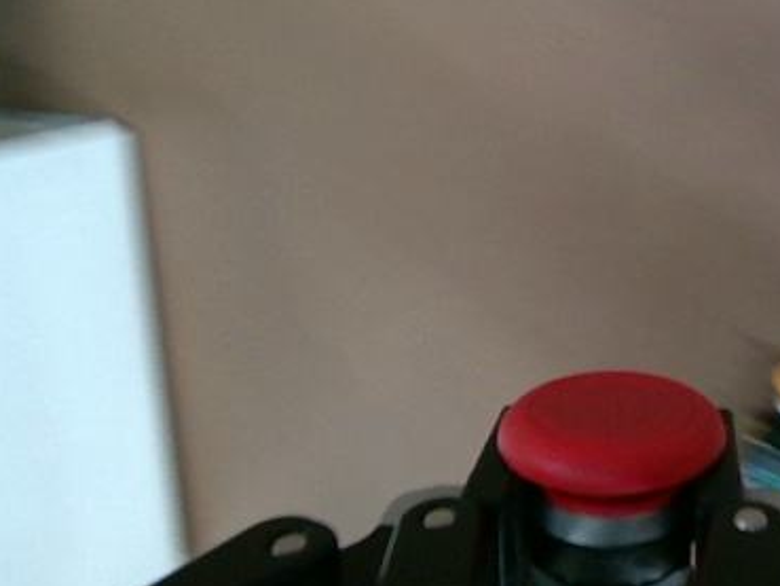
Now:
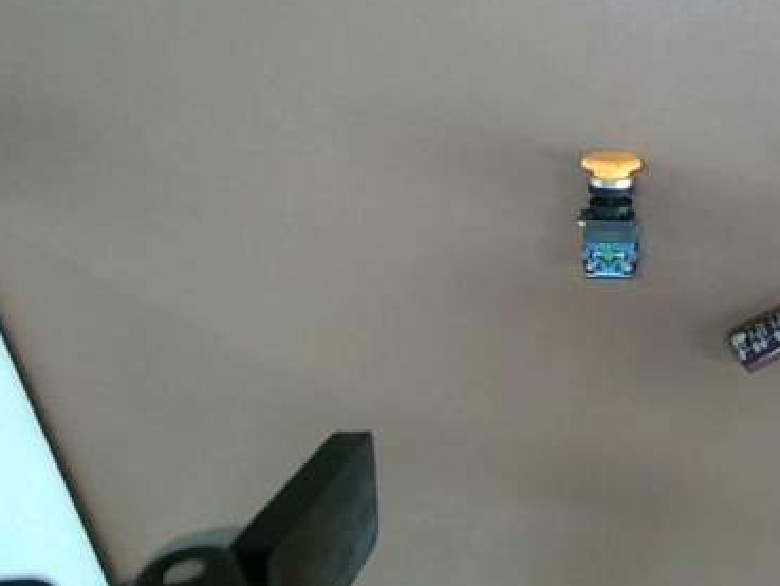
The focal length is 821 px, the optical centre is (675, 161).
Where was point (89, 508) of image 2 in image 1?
[168, 442]
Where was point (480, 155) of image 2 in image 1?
[665, 305]
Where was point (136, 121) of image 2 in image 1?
[315, 114]
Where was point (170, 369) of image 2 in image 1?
[275, 360]
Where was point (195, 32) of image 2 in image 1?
[405, 49]
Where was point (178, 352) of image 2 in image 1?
[288, 349]
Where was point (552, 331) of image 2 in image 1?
hidden
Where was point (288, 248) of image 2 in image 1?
[427, 305]
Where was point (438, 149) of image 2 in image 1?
[622, 279]
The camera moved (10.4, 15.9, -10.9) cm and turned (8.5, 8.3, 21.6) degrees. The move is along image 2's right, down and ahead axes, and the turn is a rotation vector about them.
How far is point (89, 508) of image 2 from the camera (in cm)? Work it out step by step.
Match in image 1: (168, 442)
Lens distortion: small
Without the rotation = (168, 442) rotated by (-8.5, -8.3, -21.6) degrees = (132, 854)
Shift in y = 854 - 508 = 346 px
Pixels from centre = 854 - 161 = 693 px
Depth = (focal length × move down - pixels from centre × move ahead) / shift = (821 × 15.9 - 693 × (-10.9)) / 346 = (13053.9 - (-7553.7)) / 346 = 20607.6 / 346 = 59.6 cm
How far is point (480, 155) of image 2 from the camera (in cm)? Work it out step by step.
Match in image 1: (665, 305)
Lens distortion: small
Without the rotation = (665, 305) rotated by (-8.5, -8.3, -21.6) degrees = (625, 450)
Shift in y = 450 - 155 = 295 px
Pixels from centre = 450 - 161 = 289 px
Depth = (focal length × move down - pixels from centre × move ahead) / shift = (821 × 15.9 - 289 × (-10.9)) / 295 = (13053.9 - (-3150.1)) / 295 = 16204 / 295 = 54.9 cm
